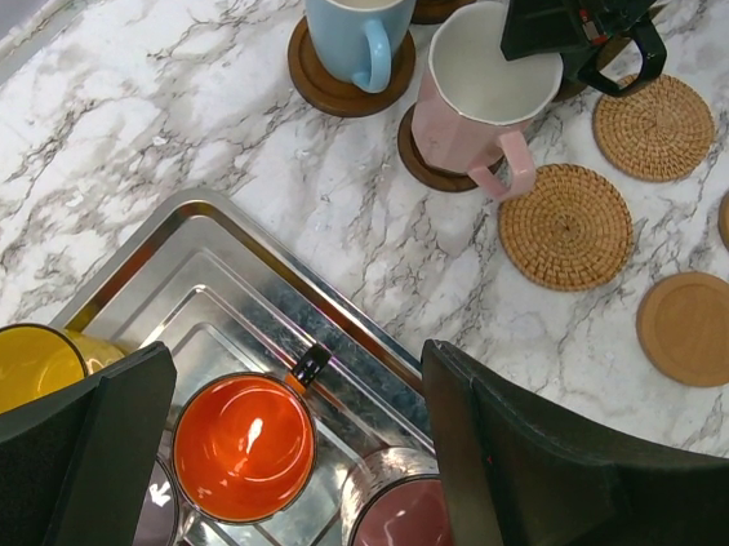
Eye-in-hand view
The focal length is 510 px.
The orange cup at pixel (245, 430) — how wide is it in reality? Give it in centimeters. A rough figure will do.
About 8 centimeters.
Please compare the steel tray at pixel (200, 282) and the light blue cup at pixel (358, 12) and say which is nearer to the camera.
I'd say the light blue cup.
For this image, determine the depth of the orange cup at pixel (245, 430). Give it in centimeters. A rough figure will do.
36 centimeters.
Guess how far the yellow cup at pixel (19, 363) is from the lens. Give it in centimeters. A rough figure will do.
It's 35 centimeters away.
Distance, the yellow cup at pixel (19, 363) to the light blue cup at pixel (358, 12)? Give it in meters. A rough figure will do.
It's about 0.33 meters.
